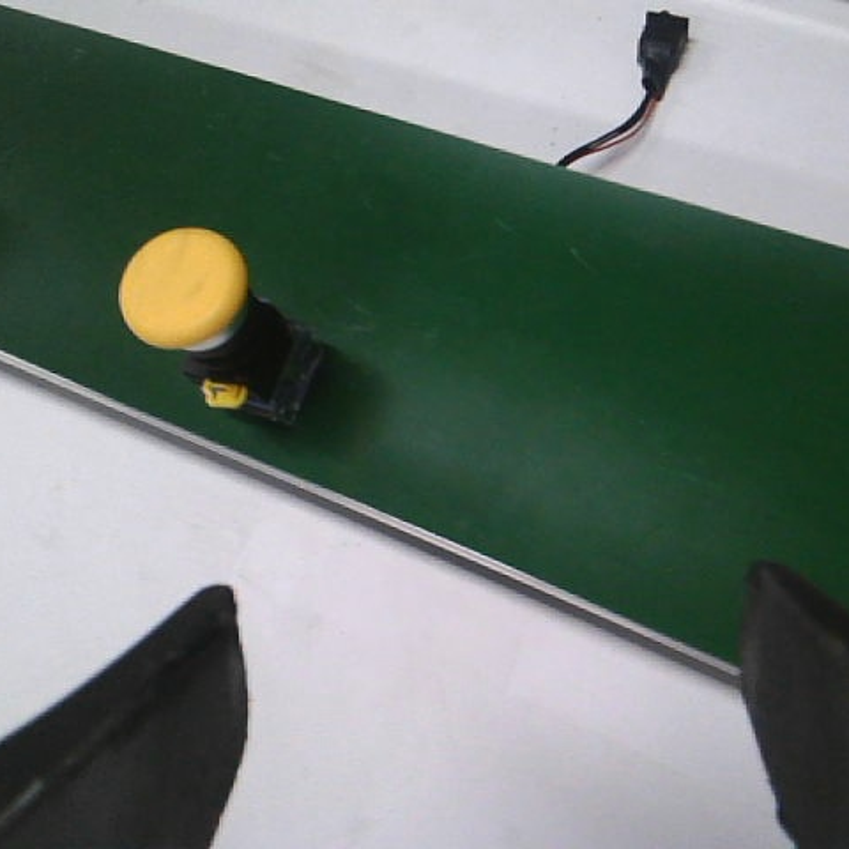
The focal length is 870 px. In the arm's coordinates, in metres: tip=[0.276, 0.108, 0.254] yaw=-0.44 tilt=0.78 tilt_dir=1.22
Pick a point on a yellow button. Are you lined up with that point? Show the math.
Yellow button: at (183, 290)
Spot straight below the gripper: (565, 739)
Error right in the picture ≈ -0.099 m
Error up in the picture ≈ 0.117 m
Picture right, in the arm's axes = (cos(yaw), sin(yaw)) = (cos(-0.44), sin(-0.44)) = (0.905, -0.426)
Picture up, in the arm's axes = (-sin(yaw), cos(yaw)) = (0.426, 0.905)
Move = error right × picture right + error up × picture up = -0.099 × (0.905, -0.426) + 0.117 × (0.426, 0.905) = (-0.040, 0.148) m
Goal = tip + move = (0.276, 0.108) + (-0.040, 0.148) = (0.236, 0.256) m
Length of the move = √((-0.040)² + 0.148²) = 0.153 m
Lined up (within 0.02 m)? 0.153 ≥ 0.02, so no
